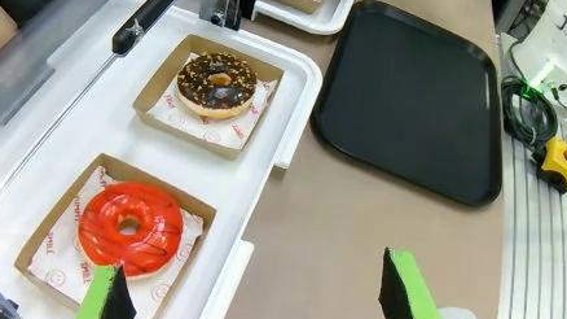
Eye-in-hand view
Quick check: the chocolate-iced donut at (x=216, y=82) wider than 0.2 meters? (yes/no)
No.
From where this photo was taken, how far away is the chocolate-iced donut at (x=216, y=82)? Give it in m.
0.550
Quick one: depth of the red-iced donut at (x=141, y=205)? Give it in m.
0.420
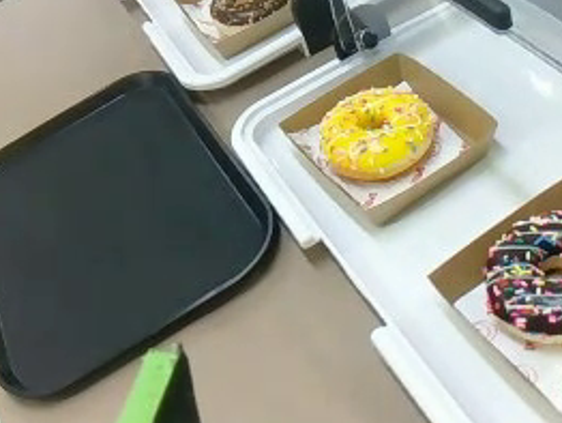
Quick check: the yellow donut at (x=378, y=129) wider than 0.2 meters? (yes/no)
No.
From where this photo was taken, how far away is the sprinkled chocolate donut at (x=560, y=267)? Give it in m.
0.459
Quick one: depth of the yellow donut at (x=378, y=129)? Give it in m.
0.605
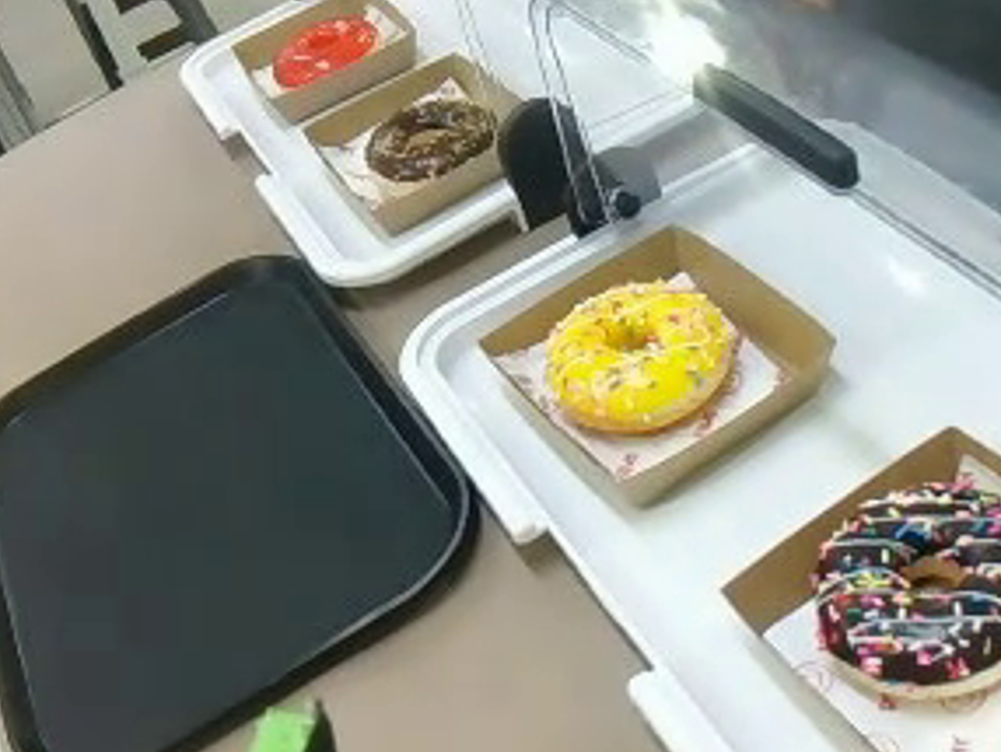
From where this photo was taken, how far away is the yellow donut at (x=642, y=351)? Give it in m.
0.601
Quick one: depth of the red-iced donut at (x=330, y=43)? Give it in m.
0.969
